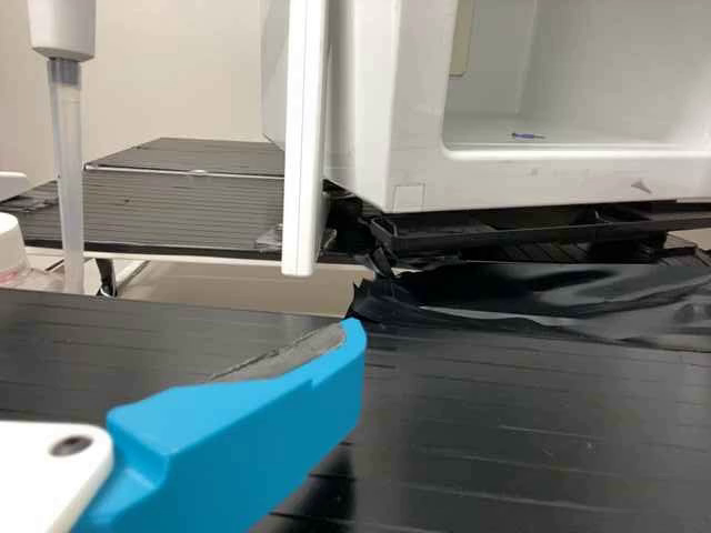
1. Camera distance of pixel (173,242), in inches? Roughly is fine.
14in.
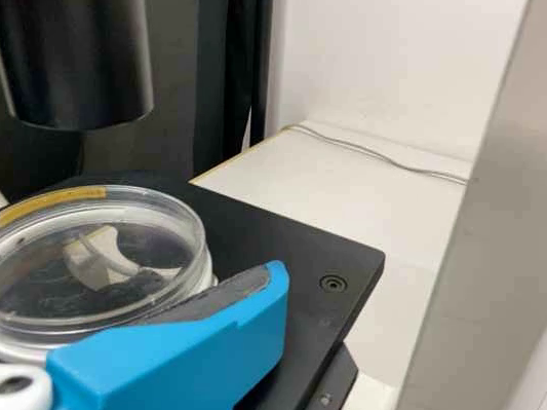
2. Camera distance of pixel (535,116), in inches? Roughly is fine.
3in.
